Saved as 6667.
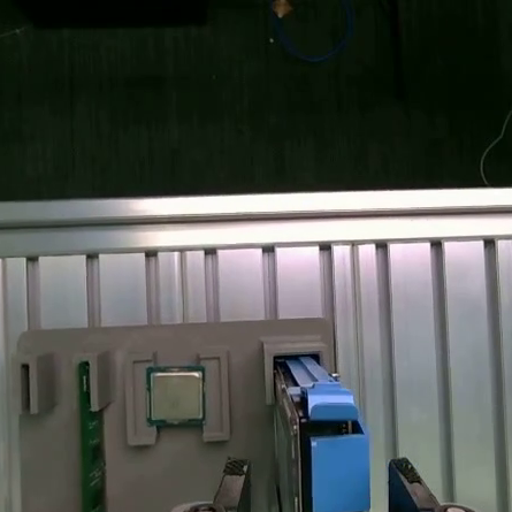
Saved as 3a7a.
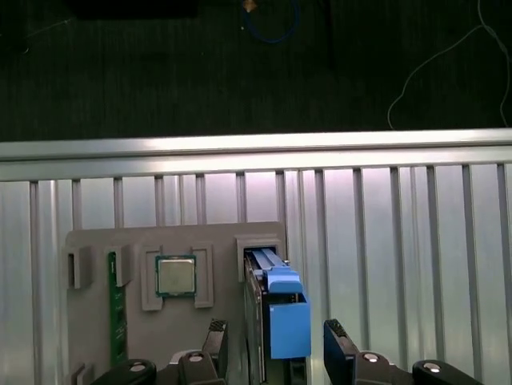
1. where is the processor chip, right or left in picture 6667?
left
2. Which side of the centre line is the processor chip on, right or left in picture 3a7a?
left
